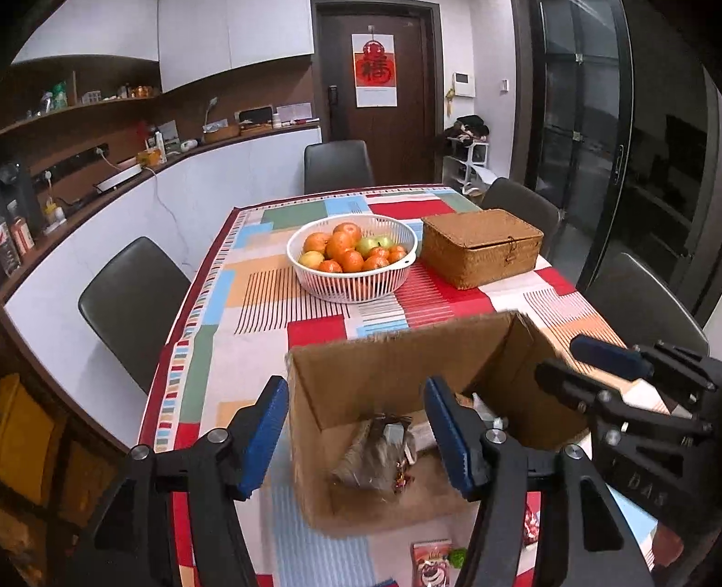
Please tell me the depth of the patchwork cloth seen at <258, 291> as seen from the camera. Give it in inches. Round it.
22 in
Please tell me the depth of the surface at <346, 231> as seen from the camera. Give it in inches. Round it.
24 in
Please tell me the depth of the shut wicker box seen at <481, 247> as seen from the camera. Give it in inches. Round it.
19 in
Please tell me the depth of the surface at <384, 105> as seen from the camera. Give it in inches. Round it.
76 in
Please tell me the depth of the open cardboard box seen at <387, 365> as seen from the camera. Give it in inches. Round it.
10 in
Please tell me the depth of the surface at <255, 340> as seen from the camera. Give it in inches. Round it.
17 in
